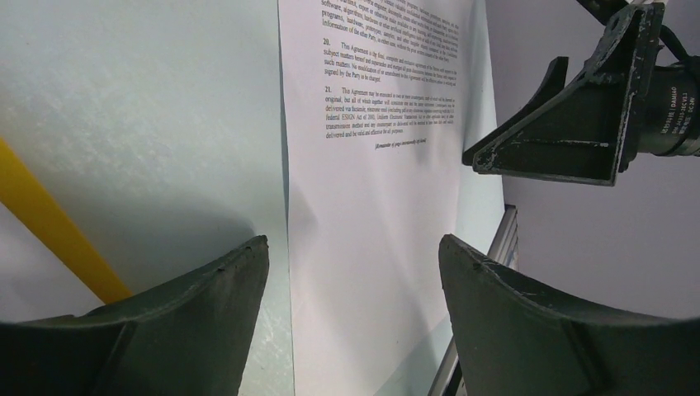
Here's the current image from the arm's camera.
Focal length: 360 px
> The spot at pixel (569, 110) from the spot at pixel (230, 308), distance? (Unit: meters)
0.213 m
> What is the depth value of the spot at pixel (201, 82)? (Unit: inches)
4.7 in
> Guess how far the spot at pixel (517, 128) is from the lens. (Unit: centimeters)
22.0 cm
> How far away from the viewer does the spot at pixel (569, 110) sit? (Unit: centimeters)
20.9 cm
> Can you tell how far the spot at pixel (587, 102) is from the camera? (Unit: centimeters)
20.6 cm
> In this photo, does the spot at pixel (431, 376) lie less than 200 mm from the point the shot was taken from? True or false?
False
